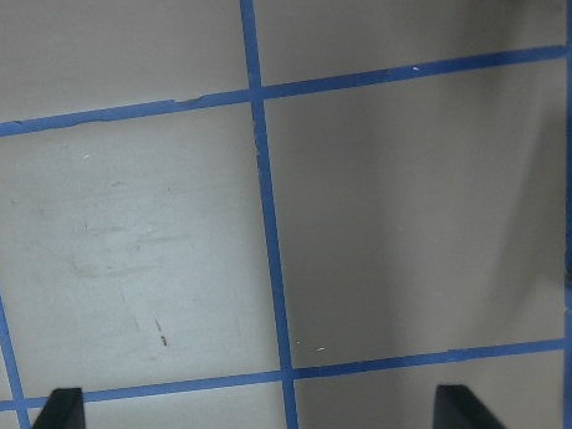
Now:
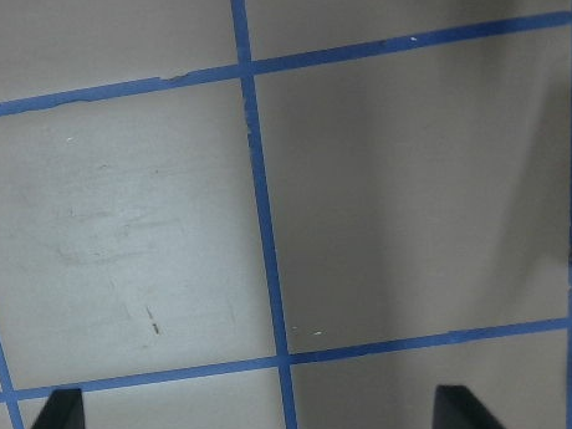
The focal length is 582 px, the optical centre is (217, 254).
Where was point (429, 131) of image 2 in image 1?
[430, 156]
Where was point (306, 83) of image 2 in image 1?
[313, 109]
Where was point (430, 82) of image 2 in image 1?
[432, 110]
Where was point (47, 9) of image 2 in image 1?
[70, 34]
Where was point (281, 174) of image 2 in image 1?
[288, 194]
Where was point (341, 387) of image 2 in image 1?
[342, 402]
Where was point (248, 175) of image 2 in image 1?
[256, 195]
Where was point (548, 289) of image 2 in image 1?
[545, 310]
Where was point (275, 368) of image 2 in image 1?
[279, 382]
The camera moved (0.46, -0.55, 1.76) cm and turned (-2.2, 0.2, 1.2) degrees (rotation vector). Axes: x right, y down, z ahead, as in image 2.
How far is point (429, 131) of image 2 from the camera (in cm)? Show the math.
Match in image 1: (430, 156)
Lens distortion: small
Corrected for the turn = (430, 156) rotated by (2.2, -0.2, -1.2) degrees = (427, 129)
Shift in x = 427 − 429 = -2 px, too small to triangulate
Estimated depth ≈ 43.7 cm
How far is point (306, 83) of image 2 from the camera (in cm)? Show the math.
Match in image 1: (313, 109)
Lens distortion: small
Corrected for the turn = (313, 109) rotated by (2.2, -0.2, -1.2) degrees = (309, 83)
Shift in x = 309 − 306 = 3 px, too small to triangulate
Estimated depth ≈ 43.0 cm
